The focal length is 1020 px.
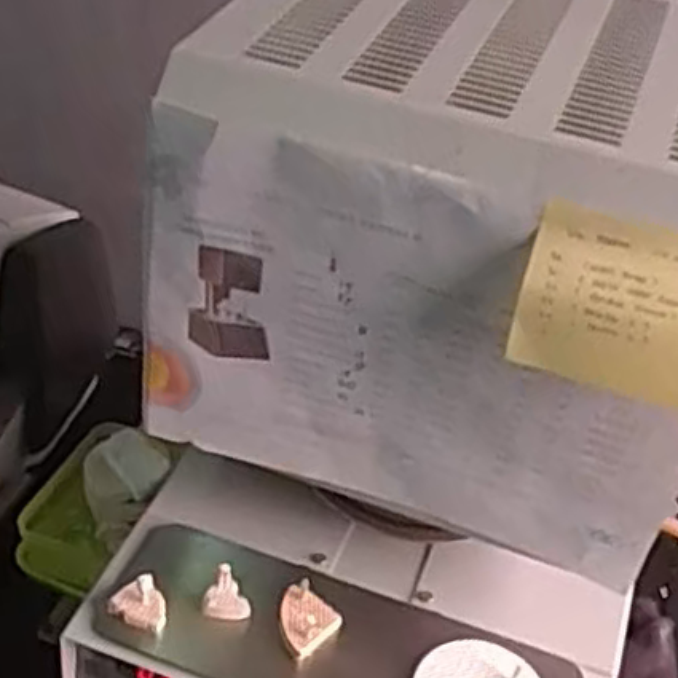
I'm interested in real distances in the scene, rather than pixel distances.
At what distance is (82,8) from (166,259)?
1.158ft

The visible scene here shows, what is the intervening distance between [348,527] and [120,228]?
614 millimetres

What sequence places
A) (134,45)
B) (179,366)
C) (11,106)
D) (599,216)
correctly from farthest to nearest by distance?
(11,106), (134,45), (179,366), (599,216)

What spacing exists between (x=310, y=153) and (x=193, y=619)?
0.962 ft

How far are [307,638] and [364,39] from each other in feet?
1.09

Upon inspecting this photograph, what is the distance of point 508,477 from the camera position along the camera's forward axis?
0.53m

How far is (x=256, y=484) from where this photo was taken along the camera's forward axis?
714 millimetres

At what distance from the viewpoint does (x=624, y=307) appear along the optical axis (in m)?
0.44

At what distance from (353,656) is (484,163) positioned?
12.03 inches

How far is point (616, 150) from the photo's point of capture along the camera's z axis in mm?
454

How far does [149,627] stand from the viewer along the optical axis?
0.59m

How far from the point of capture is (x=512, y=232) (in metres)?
0.45

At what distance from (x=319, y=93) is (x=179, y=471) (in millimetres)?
331

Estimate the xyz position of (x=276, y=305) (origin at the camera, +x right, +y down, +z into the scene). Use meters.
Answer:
(-0.032, -0.017, 0.525)

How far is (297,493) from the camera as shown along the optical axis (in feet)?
2.31

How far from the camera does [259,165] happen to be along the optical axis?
0.48 meters

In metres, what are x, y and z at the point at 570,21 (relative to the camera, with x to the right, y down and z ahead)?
(0.118, -0.162, 0.548)

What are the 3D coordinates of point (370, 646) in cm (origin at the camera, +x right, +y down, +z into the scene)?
(1.9, 18.6, 60.1)

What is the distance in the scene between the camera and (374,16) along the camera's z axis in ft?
1.71

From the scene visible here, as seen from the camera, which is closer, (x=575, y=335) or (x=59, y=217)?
(x=575, y=335)

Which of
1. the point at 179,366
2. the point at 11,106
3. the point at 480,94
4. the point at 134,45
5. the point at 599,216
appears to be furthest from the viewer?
the point at 11,106

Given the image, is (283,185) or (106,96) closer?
(283,185)

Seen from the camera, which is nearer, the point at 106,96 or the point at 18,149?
the point at 106,96
